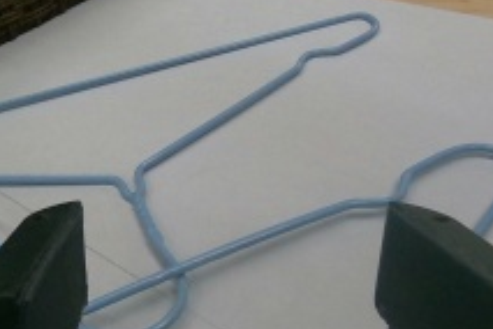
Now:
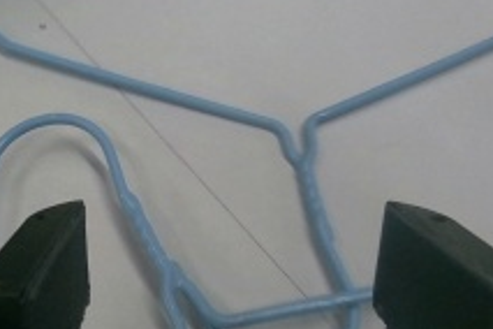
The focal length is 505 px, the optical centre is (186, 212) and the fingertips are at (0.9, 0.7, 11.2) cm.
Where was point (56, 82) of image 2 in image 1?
out of view
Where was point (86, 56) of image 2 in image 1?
out of view
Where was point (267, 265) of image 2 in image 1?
[116, 272]
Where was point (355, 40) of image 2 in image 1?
[166, 112]
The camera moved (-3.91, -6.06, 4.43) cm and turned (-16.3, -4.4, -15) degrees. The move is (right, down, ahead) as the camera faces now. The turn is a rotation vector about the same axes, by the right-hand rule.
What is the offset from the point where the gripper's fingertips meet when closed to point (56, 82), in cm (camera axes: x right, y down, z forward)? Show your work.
In image 1: out of view, so can't triangulate
Estimated depth ≈ 21.5 cm
Right of the camera = (x - centre x) · depth / focal length = (56 - 186) · 21.5 / 505 = -5.5 cm
Down from the camera = (y - centre y) · depth / focal length = (82 - 212) · 21.5 / 505 = -5.5 cm
Offset = (right, down, depth) - fingertips = (-5.5, -5.5, 21.5) - (0.9, 0.7, 11.2) = (-6.4, -6.2, 10.3) cm
Between the fingers? no
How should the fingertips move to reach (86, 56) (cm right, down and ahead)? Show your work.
In image 1: out of view, so can't triangulate
Estimated depth ≈ 22.2 cm
Right of the camera = (x - centre x) · depth / focal length = (86 - 186) · 22.2 / 505 = -4.4 cm
Down from the camera = (y - centre y) · depth / focal length = (56 - 212) · 22.2 / 505 = -6.9 cm
Offset = (right, down, depth) - fingertips = (-4.4, -6.9, 22.2) - (0.9, 0.7, 11.2) = (-5.3, -7.6, 11.0) cm
Between the fingers? no
